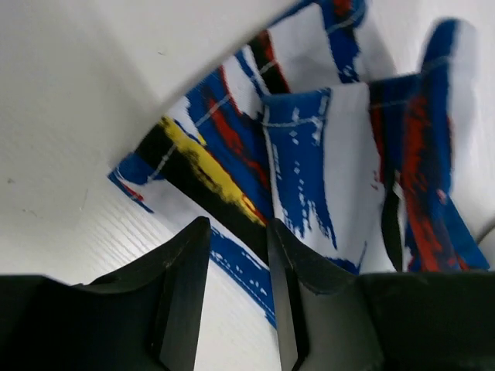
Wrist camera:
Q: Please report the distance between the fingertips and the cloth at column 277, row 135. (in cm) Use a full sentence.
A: The straight-line distance between the gripper tips and the cloth at column 277, row 135 is 4.7 centimetres.
